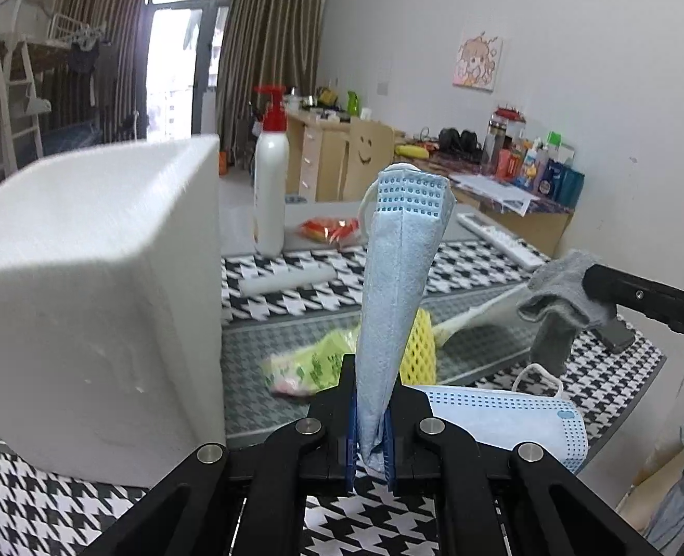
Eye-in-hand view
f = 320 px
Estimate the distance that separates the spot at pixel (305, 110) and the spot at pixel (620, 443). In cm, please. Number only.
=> 284.8
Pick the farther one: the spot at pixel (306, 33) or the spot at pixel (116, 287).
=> spot at pixel (306, 33)
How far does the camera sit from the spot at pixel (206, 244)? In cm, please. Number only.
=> 18.3
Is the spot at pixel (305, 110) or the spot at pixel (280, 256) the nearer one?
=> spot at pixel (280, 256)
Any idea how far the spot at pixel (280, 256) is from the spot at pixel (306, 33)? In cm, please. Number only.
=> 373.8
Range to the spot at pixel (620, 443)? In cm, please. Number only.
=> 18.5
